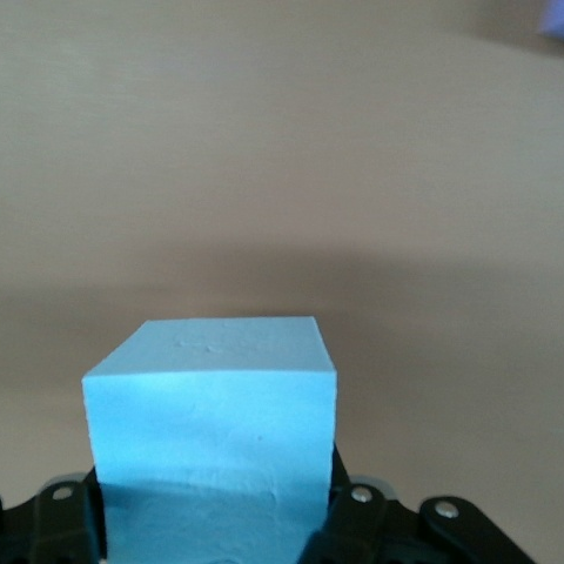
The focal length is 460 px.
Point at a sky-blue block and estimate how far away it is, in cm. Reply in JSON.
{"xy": [212, 411], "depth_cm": 11.2}
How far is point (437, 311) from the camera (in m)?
0.267
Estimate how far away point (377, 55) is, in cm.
23.1
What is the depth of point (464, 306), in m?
0.267
